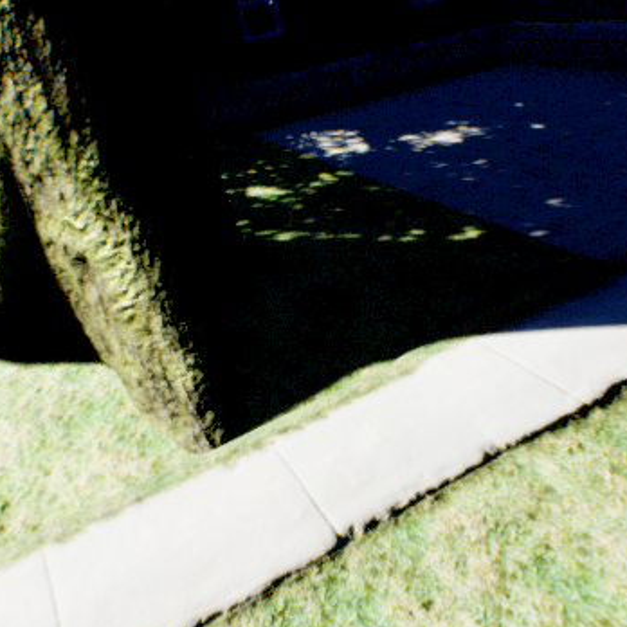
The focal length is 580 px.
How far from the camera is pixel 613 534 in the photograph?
3.50 metres

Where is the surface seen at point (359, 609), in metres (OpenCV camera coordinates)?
(0.26, 1.72, 3.30)

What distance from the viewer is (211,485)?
4304 mm

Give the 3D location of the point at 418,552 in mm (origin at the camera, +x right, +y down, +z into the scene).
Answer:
(658, 1498, 3572)

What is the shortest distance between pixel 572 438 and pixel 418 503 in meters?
1.27

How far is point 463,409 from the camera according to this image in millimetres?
4642

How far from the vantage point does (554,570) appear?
11.0 ft

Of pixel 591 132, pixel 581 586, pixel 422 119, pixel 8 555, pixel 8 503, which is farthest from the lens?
pixel 422 119

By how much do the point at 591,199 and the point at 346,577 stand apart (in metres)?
6.72

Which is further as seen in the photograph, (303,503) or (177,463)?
(177,463)

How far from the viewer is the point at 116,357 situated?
536 cm

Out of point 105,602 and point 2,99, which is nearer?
point 105,602

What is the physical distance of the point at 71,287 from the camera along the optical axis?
18.4 ft

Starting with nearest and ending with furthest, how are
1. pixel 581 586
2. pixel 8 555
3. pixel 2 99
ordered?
1. pixel 581 586
2. pixel 8 555
3. pixel 2 99

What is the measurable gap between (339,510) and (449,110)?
464 inches

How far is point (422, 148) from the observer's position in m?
11.3

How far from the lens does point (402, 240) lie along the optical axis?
7825 mm

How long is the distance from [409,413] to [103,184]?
3.24 m

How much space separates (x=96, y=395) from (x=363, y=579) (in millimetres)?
3422

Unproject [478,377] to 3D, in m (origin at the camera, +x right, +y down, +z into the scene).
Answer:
(1.42, 0.56, 4.96)

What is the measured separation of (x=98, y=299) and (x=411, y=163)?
7.09 metres

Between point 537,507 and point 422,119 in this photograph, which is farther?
point 422,119

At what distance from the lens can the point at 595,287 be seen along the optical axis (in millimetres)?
5963
